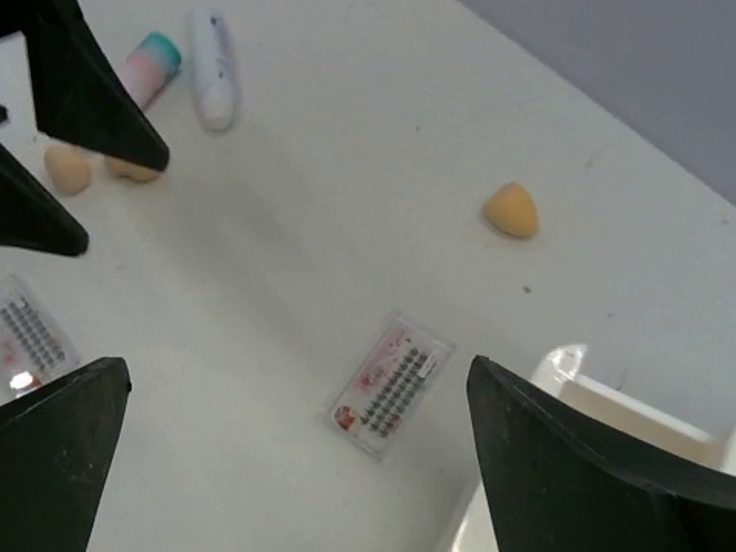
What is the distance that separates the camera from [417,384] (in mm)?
506

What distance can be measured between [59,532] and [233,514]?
374 millimetres

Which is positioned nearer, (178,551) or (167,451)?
(178,551)

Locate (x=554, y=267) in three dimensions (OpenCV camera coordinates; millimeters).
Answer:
(169, -7, 562)

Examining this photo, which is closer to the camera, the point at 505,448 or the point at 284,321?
the point at 505,448

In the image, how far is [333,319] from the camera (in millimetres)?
532

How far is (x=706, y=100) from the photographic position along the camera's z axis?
0.567m

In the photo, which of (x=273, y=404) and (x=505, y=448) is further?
(x=273, y=404)

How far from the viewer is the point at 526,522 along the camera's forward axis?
0.363 feet

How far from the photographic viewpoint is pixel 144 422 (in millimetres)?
483

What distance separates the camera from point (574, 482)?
0.299 feet

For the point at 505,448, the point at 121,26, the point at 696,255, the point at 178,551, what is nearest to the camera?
the point at 505,448

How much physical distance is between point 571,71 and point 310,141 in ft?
0.950

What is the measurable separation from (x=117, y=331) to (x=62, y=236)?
319 millimetres

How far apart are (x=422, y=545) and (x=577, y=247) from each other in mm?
302

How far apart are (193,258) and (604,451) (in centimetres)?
51.2

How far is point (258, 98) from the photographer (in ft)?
2.149

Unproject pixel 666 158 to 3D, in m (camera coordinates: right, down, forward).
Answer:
(0.296, -0.116, 0.624)

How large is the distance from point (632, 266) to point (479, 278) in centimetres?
14.1

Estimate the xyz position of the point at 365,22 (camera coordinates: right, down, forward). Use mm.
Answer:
(-4, -295, 713)

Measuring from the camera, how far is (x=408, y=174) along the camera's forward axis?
60.9 centimetres

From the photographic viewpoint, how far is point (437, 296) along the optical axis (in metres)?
0.545

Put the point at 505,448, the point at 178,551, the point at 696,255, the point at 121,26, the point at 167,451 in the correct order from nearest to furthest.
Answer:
the point at 505,448, the point at 178,551, the point at 167,451, the point at 696,255, the point at 121,26
